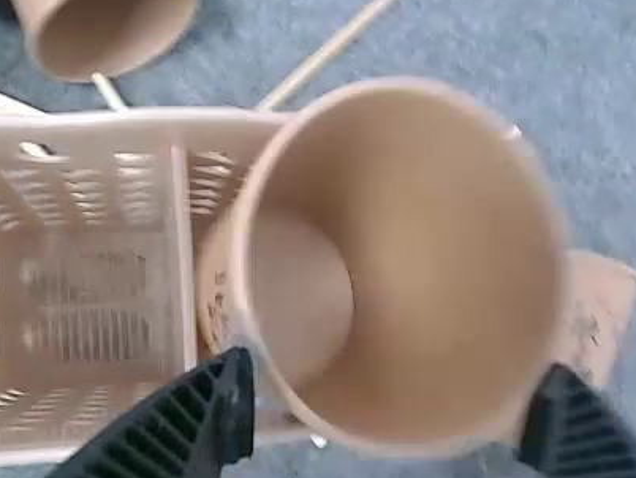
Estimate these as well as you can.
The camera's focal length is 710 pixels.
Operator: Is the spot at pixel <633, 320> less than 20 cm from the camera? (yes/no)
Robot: no
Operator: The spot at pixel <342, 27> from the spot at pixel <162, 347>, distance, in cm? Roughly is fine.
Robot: 18 cm
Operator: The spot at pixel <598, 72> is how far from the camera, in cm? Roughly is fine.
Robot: 40 cm
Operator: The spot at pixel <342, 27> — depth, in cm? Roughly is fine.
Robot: 36 cm
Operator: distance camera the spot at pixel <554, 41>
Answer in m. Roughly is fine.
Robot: 0.40 m
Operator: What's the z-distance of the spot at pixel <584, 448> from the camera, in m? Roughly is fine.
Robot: 0.10 m
